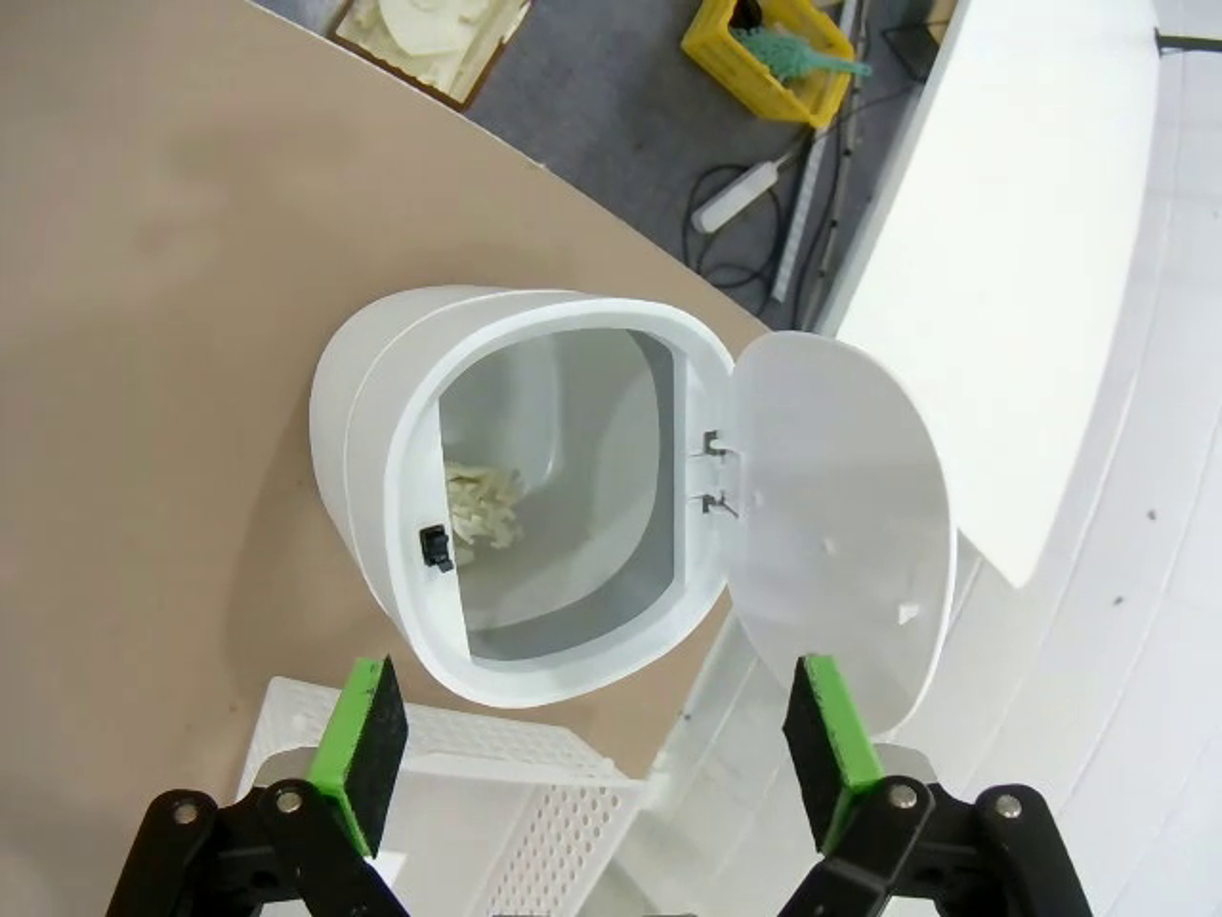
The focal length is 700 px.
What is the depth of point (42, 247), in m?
0.199
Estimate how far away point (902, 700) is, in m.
0.156
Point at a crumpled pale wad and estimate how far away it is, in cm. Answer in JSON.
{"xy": [487, 509], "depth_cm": 34.2}
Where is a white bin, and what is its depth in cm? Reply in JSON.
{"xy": [384, 476], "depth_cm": 17.7}
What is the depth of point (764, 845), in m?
1.376
